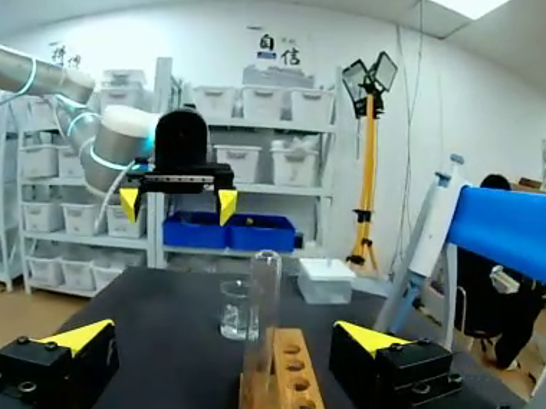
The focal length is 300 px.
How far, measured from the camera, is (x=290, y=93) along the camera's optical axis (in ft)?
6.286

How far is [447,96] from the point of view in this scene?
2.567 m

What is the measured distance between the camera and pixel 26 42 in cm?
205.1

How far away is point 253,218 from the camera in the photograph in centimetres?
233.2

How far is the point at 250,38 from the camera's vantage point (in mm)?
2326

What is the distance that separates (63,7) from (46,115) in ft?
4.185

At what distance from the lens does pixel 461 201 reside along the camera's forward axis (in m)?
0.305

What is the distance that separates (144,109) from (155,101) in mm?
334

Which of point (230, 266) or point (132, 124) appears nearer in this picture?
point (132, 124)

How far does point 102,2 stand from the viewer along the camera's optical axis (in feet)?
6.600

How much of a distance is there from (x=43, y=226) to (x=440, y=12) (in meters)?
3.784

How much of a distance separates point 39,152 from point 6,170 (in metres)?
0.599

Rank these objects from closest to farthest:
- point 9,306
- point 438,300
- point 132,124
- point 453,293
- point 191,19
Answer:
point 453,293
point 132,124
point 9,306
point 438,300
point 191,19

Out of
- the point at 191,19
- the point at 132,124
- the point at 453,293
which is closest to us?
the point at 453,293

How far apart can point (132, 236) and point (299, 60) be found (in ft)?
6.363

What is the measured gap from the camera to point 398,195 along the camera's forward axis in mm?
2546

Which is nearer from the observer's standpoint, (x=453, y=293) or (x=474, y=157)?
(x=453, y=293)

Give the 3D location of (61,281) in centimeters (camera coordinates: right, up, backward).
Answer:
(-159.1, -58.5, -183.7)

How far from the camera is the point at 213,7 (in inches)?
89.15

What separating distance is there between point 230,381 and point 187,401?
2.64 inches

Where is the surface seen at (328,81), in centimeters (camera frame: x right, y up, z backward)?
(49.7, 105.0, -242.3)

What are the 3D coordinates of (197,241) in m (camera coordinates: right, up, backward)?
(-0.472, -0.234, -1.856)

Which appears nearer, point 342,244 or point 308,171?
point 308,171
